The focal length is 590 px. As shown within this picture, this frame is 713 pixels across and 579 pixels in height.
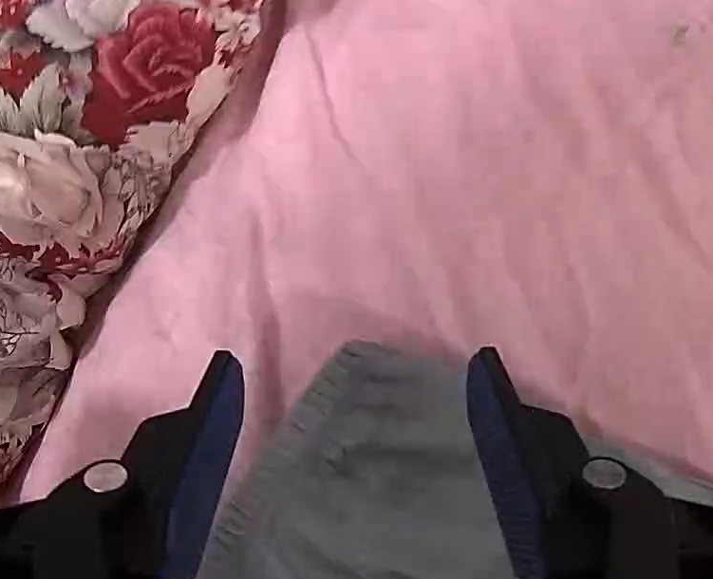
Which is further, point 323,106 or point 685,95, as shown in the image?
point 323,106

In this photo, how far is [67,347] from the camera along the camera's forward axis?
0.26 meters

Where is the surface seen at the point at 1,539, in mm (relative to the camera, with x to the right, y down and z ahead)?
(-52, 39, 69)

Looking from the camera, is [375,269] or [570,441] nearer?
[570,441]

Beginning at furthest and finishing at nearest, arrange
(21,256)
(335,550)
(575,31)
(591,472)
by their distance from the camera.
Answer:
(575,31)
(21,256)
(335,550)
(591,472)

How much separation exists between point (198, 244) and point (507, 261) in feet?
0.47

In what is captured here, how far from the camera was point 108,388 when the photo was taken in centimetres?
25.5

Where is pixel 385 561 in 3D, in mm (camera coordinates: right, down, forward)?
(10, 93, 182)

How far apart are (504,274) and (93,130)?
182 millimetres

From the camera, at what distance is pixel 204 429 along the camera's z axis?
0.317 feet

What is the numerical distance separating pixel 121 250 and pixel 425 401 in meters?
0.17

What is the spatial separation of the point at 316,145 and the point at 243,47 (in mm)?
72

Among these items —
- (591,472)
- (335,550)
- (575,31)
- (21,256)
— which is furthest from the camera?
(575,31)

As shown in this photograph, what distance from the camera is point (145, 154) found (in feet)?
0.83

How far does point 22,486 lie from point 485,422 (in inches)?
9.74

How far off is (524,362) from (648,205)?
8.1cm

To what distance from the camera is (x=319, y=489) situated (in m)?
0.19

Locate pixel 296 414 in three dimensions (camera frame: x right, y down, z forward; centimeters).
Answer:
(-2.0, 4.3, 19.8)

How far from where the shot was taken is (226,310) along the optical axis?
25.3 centimetres

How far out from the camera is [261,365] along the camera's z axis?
236mm

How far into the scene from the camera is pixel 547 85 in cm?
24.4

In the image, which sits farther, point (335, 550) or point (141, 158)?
point (141, 158)

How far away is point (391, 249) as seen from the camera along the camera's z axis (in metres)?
0.24
